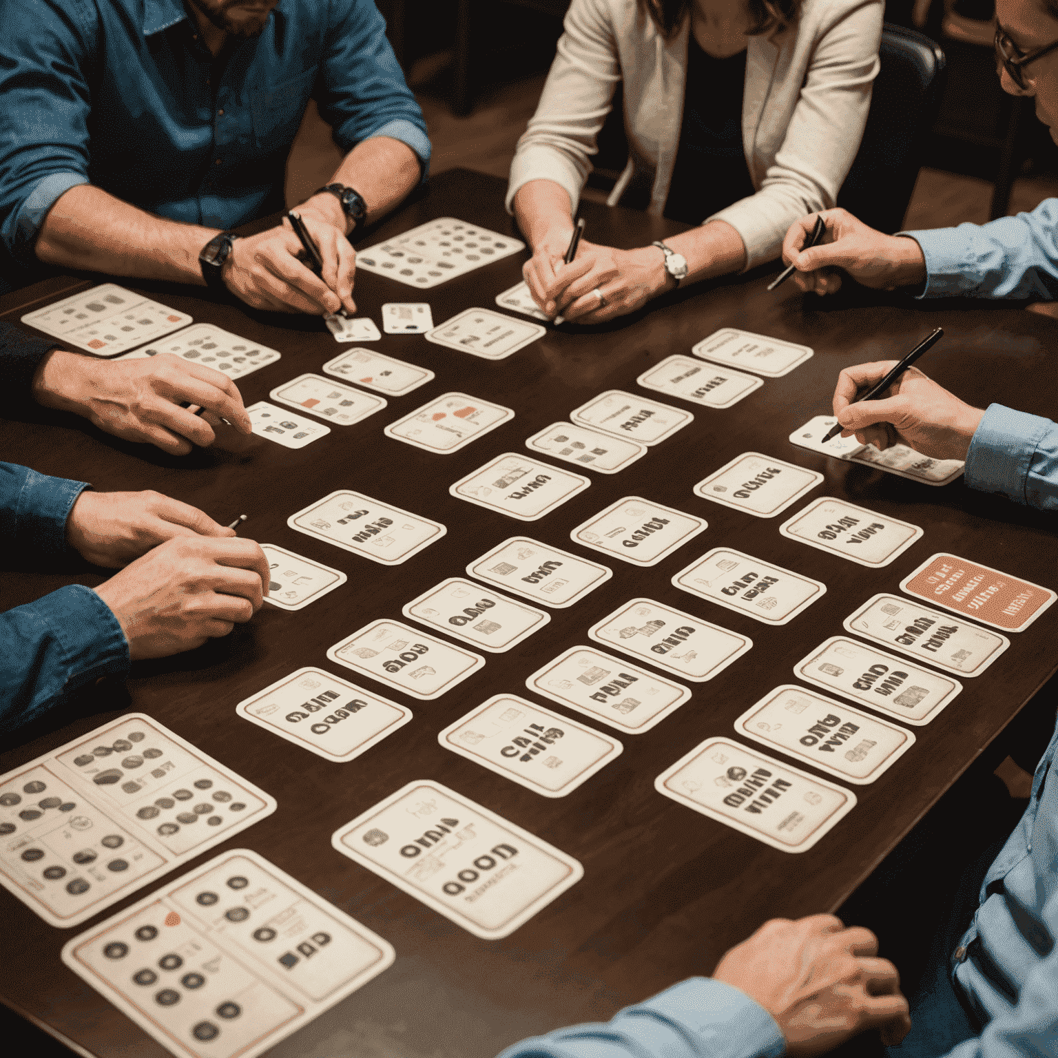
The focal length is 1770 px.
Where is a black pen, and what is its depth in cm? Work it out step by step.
Position in the image: (891, 377)
Edge pixels: (821, 442), (943, 328)
Size in pixels = √((943 - 821)² + (442 - 328)²) = 167 px
True size ≈ 11.2 cm
Distance = focal length × true size / size in pixels = 1770 × 11.2 / 167 = 118.7 cm
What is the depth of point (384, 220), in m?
1.50
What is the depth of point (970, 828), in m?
1.13
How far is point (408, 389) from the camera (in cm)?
124.8
